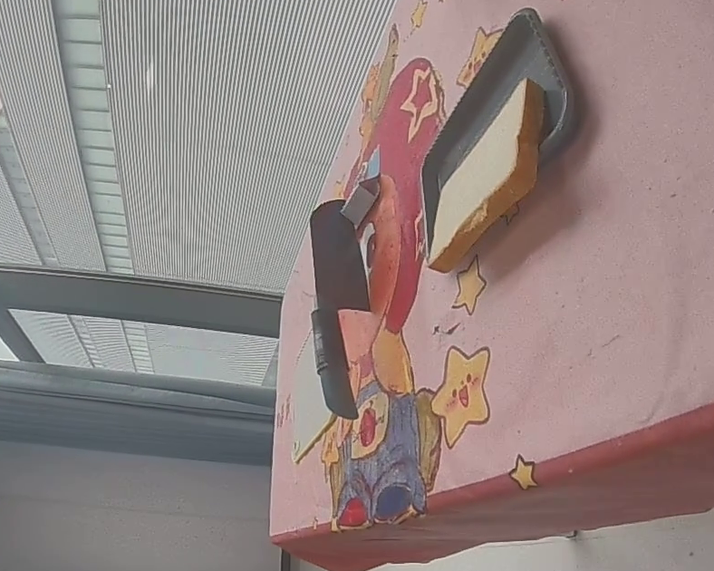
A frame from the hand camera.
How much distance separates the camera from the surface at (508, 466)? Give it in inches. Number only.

8.9

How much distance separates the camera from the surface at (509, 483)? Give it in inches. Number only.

8.8

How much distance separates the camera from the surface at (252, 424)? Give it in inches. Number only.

97.9

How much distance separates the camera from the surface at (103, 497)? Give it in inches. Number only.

131.7

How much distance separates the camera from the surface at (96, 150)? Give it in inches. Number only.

48.5

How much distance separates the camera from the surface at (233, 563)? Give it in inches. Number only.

136.2

